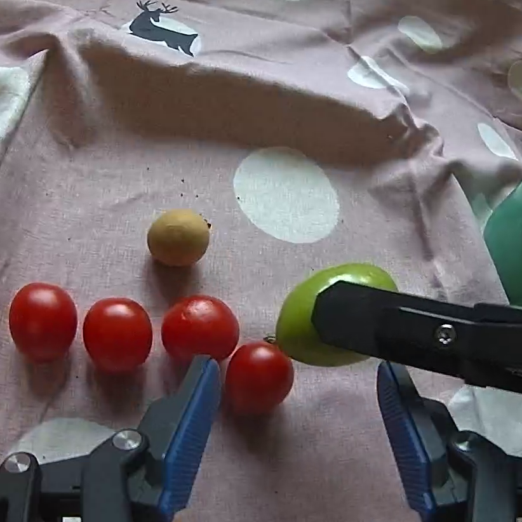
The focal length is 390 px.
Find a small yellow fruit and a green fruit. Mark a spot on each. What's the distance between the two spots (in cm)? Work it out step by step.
Small yellow fruit: at (178, 238), depth ≈ 15.6 cm
Green fruit: at (294, 329), depth ≈ 11.9 cm
Offset in the image plane ≈ 5.9 cm
Depth offset = 15.6 - 11.9 = 3.7 cm
Straight-line distance = √(offset in the image plane² + depth offset²) = √(5.9² + 3.7²) = 7.0 cm
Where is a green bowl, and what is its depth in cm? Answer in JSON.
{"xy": [520, 232], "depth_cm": 22.3}
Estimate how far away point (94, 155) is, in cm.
17.6
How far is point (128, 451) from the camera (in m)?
0.071
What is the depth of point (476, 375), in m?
0.080
